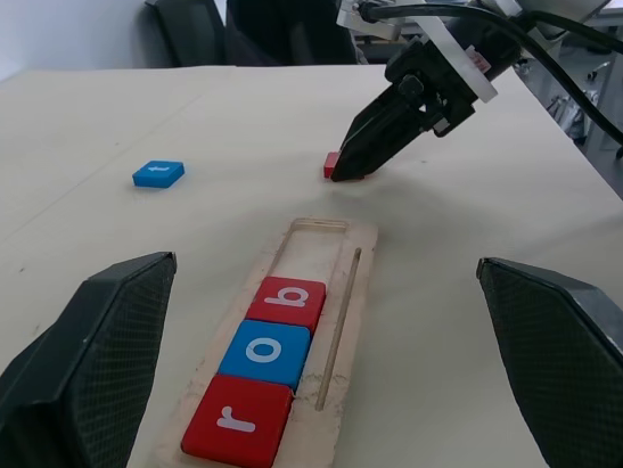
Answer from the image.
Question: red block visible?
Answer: Yes

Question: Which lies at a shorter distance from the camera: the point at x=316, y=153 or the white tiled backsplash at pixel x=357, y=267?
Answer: I can't spot any white tiled backsplash.

